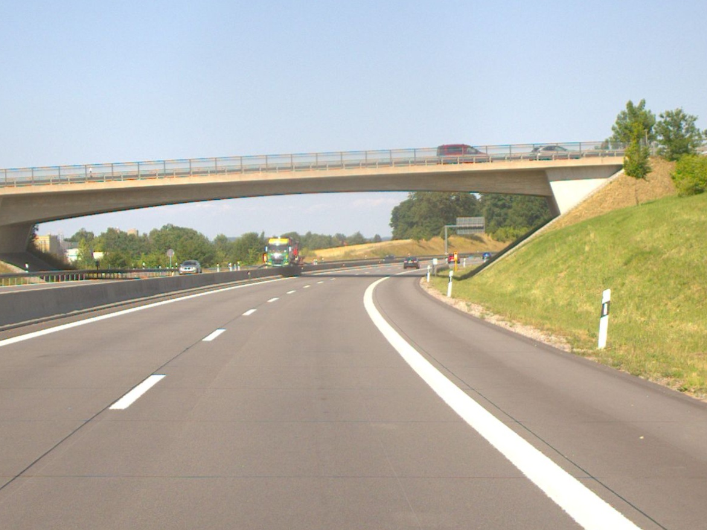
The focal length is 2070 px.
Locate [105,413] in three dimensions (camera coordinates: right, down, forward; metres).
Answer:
(-2.37, 1.42, 19.75)

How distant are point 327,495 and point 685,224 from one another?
217 ft

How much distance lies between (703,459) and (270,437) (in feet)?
12.1

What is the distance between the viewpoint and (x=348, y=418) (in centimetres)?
1923

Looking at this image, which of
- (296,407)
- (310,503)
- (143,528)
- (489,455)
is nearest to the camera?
(143,528)

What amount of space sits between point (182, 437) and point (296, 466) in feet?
8.38

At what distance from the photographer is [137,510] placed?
1232cm

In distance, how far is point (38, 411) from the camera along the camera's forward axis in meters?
19.6

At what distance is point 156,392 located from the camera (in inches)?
901

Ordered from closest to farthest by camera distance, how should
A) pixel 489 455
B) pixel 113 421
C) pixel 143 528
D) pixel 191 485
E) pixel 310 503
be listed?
pixel 143 528 → pixel 310 503 → pixel 191 485 → pixel 489 455 → pixel 113 421

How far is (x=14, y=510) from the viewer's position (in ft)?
39.9

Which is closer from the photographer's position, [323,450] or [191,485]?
[191,485]

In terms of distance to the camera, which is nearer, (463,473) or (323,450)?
(463,473)

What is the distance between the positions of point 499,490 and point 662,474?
5.45 feet

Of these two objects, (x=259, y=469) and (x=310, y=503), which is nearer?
(x=310, y=503)

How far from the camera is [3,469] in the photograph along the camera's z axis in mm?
14491

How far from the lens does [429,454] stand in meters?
16.0

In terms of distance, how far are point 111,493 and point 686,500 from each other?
362 cm

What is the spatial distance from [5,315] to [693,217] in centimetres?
4269

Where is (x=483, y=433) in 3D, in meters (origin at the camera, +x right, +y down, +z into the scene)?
(1.12, 1.43, 17.72)

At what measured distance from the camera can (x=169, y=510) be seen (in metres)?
12.4

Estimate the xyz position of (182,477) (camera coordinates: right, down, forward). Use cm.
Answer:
(-117, 145, 1416)

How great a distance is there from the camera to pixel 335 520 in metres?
11.9
